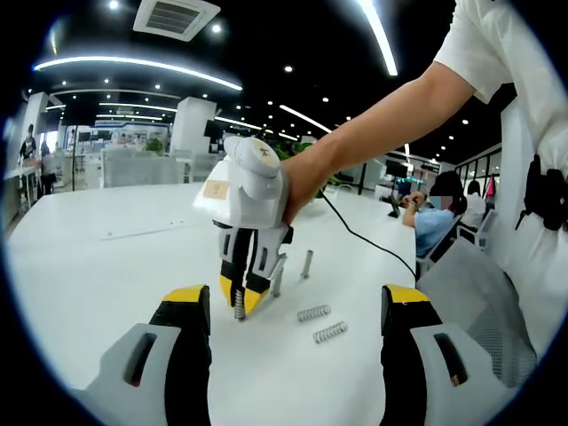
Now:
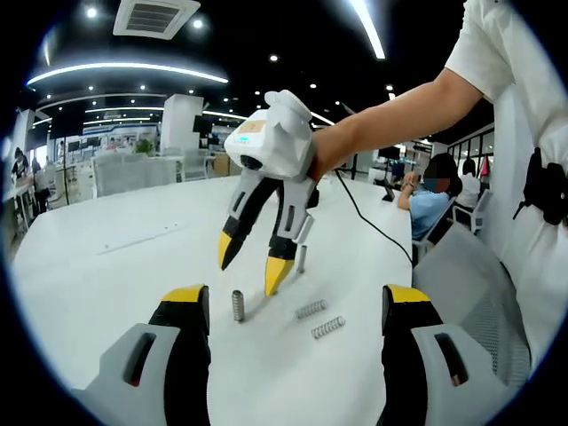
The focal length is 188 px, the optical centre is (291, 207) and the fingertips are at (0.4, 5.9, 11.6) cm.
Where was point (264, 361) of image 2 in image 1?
[263, 360]
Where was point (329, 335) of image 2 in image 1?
[331, 340]
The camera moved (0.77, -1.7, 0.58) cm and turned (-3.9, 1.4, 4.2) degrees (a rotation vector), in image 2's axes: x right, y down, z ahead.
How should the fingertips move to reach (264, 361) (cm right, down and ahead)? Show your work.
In image 1: (263, 360)
Lens distortion: too large to triangulate
Estimated depth ~ 17.1 cm
Right of the camera ~ -3.4 cm
Down from the camera ~ 19.0 cm
Offset = (right, down, depth) - fingertips = (-3.4, 19.0, 17.1) - (0.4, 5.9, 11.6) = (-3.8, 13.1, 5.5) cm
Between the fingers? no
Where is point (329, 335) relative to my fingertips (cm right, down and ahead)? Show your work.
In image 1: (331, 340)
Lens distortion: large, but it has little effect on this depth
Corrected for the turn = (331, 340) rotated by (3.9, -1.4, -4.2) degrees = (333, 318)
Disparity in y = 318 - 335 = -17 px
Pixels from centre = 318 - 207 = 111 px
Depth = (focal length * move down - pixels from centre * move ahead) / disparity = (188 * (-1.7) - 111 * 0.58) / (-17) = (-319.6 - 64.38) / (-17) = -383.98 / (-17) = 22.6 cm
Right of the camera ~ 5.6 cm
Down from the camera ~ 19.0 cm
Offset = (right, down, depth) - fingertips = (5.6, 19.0, 22.6) - (0.4, 5.9, 11.6) = (5.2, 13.1, 11.0) cm
Between the fingers? no
